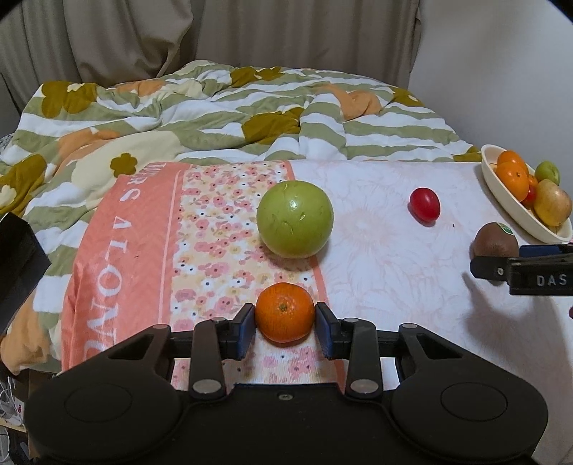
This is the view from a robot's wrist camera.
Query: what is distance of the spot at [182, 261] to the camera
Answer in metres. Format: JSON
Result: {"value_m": 0.191}
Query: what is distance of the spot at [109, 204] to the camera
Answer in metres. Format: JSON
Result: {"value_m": 0.209}
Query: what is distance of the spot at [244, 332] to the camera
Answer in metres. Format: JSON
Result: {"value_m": 0.117}
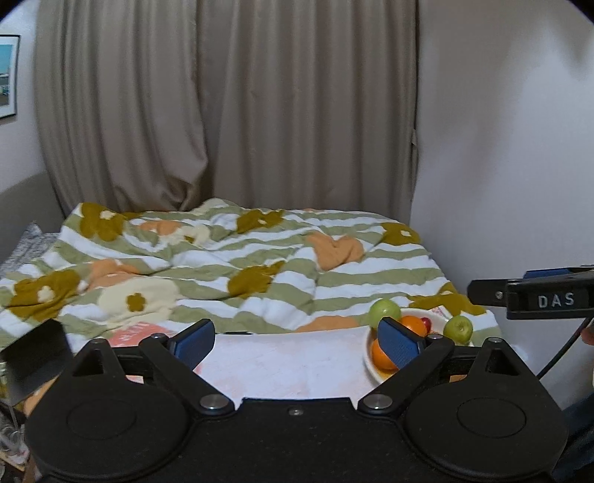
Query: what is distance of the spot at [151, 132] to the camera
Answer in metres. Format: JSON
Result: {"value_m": 1.144}
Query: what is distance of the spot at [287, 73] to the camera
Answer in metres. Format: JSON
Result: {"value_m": 1.161}
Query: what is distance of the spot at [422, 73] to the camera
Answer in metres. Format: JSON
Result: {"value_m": 1.077}
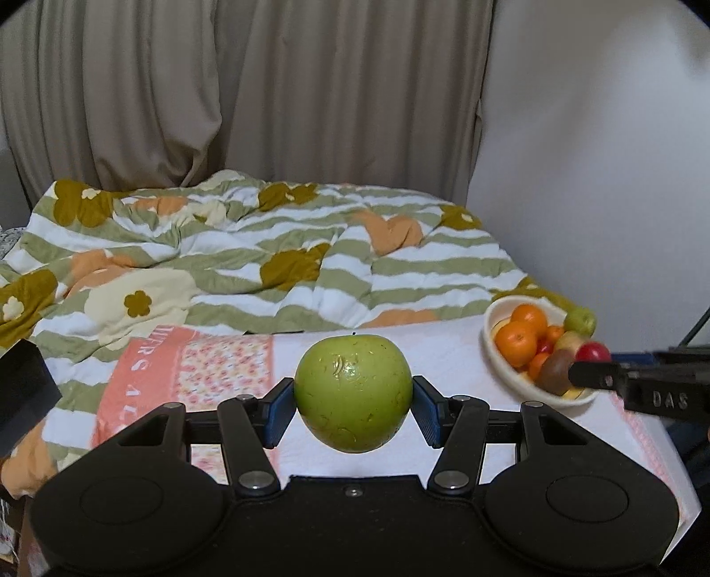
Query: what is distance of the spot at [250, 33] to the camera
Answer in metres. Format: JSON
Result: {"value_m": 0.860}
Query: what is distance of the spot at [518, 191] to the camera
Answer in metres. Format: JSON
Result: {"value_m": 1.100}
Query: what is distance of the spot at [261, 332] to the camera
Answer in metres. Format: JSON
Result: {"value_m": 0.625}
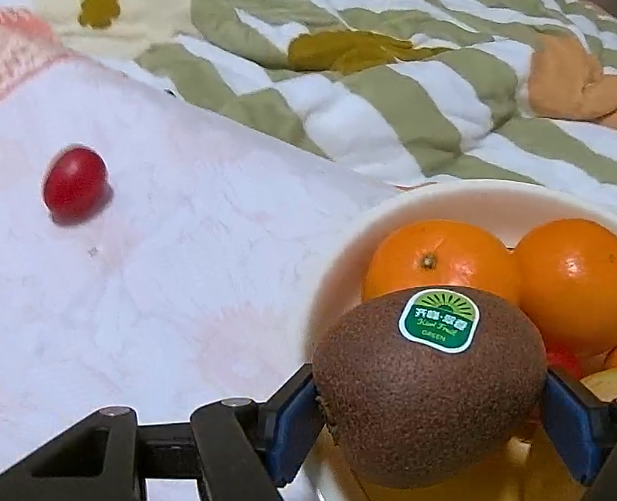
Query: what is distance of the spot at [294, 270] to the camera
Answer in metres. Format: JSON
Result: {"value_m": 0.246}
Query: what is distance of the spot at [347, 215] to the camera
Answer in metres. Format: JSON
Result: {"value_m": 0.271}
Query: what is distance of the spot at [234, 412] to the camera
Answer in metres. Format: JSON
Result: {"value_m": 0.103}
